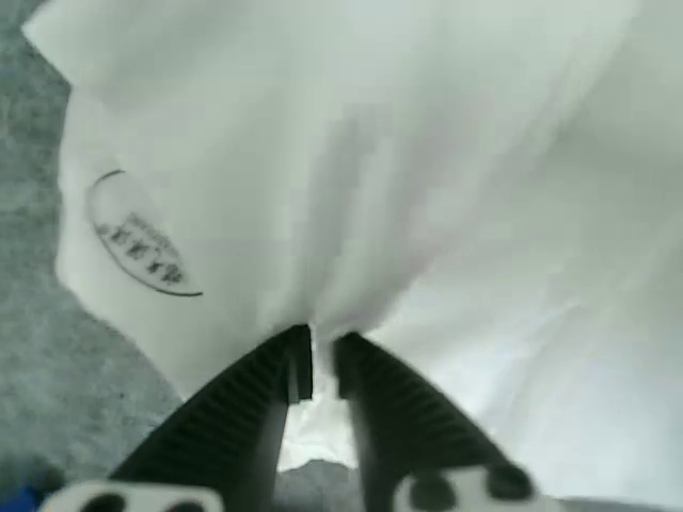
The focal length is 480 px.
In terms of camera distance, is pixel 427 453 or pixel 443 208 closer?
pixel 427 453

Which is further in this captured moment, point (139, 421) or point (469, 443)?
point (139, 421)

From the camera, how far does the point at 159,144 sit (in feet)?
0.455

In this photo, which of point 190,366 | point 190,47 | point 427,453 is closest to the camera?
point 427,453

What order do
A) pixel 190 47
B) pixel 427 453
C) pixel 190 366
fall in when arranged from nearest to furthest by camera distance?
pixel 427 453 < pixel 190 47 < pixel 190 366

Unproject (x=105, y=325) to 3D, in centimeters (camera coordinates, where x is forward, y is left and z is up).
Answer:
(14.6, 7.1, -2.1)

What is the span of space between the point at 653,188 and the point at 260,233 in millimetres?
105

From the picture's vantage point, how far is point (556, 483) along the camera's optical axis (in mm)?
154

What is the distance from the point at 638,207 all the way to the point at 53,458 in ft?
0.647

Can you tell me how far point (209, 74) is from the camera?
13.2 cm

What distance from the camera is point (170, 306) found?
14.3 centimetres

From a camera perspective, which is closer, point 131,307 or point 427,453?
point 427,453

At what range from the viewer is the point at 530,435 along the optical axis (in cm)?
14.8

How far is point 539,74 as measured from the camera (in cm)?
12.6

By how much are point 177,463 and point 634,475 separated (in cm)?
13.8

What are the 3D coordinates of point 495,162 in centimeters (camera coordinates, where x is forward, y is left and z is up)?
(13.4, -4.3, 2.6)

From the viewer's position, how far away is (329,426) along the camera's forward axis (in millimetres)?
162

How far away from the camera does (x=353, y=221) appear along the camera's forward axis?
0.142 m

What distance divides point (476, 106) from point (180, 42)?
0.258 feet

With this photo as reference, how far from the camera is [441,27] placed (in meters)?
0.124

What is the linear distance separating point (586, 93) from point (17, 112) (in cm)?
14.8

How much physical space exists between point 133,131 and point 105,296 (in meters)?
0.049

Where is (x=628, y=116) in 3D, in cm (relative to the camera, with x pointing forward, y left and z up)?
(11.4, -6.8, 3.3)
